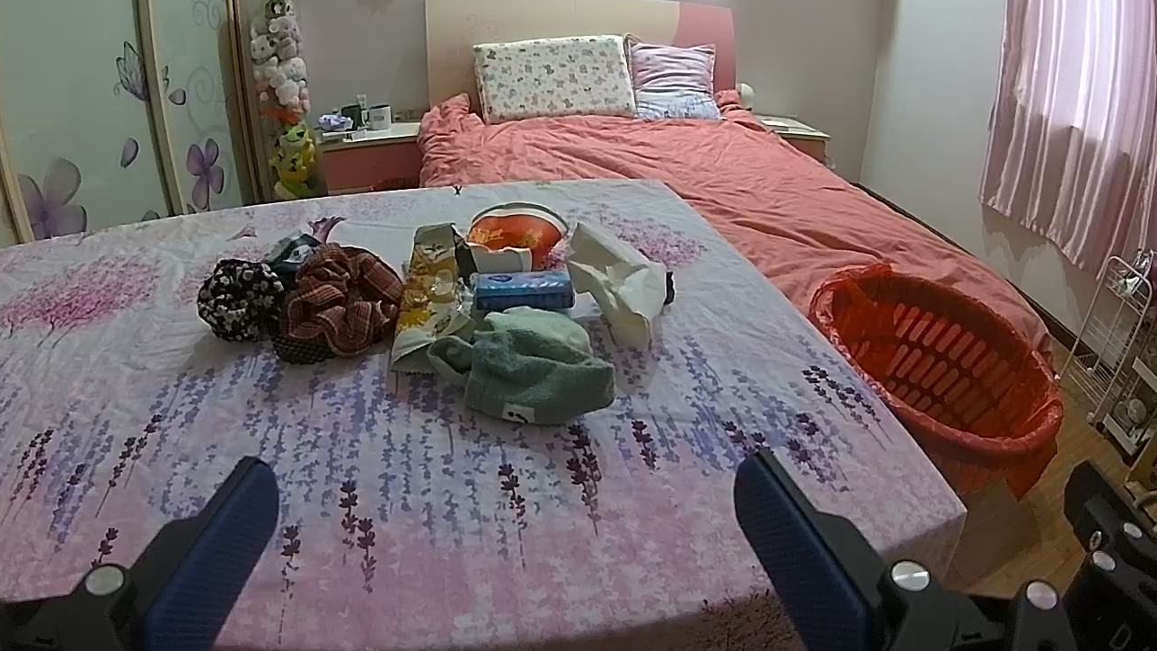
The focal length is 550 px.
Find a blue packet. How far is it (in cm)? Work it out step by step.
Pixel: (520, 292)
Edge pixels: (473, 291), (574, 291)
Size in the image = 574 - 473 = 101 px
Real size ≈ 7.2 cm
Depth = focal length · real size / size in the image = 550 · 7.2 / 101 = 39.2 cm
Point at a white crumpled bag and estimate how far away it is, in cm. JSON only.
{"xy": [615, 286], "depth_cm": 37.7}
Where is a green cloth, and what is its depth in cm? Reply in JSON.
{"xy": [543, 370], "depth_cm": 31.2}
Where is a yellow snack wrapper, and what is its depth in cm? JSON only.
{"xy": [428, 299], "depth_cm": 38.6}
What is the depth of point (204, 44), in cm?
171.7
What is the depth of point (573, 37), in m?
2.142
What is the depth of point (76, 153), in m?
1.019
